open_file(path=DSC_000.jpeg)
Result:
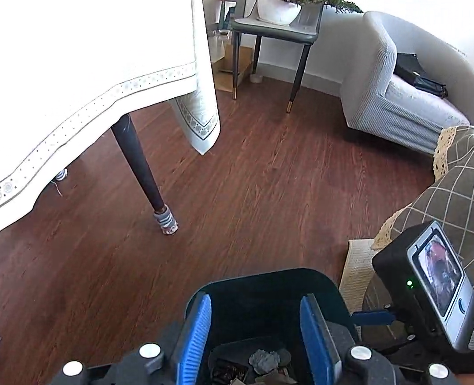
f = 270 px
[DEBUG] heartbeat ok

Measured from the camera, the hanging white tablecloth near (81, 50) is 9.0 inches away.
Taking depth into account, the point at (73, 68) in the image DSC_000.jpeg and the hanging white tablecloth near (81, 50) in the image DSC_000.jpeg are 0.9 inches apart.
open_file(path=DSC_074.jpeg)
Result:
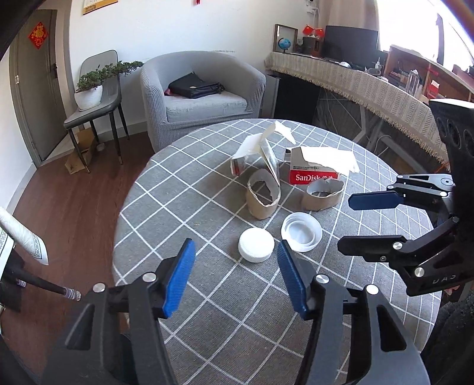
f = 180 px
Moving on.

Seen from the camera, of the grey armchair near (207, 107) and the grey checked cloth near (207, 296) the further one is the grey armchair.
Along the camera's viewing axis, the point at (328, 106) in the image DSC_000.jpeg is 58.7 inches out.
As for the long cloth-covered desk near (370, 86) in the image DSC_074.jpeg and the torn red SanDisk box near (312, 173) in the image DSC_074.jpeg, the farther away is the long cloth-covered desk.
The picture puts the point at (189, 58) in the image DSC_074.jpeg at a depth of 41.4 inches.
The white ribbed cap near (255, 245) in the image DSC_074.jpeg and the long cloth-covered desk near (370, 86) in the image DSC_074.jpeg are 38.3 inches apart.
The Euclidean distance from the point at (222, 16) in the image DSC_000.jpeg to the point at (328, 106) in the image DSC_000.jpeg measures 89.5 inches.
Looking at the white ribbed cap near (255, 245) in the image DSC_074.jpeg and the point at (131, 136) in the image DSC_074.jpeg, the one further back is the point at (131, 136) in the image DSC_074.jpeg.
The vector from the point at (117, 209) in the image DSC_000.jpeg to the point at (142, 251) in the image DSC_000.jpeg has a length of 7.5 inches.
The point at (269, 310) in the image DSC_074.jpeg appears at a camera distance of 4.7 inches.
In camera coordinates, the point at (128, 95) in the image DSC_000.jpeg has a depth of 13.1 inches.
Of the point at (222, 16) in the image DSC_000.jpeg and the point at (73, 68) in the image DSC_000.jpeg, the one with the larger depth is the point at (222, 16) in the image DSC_000.jpeg.
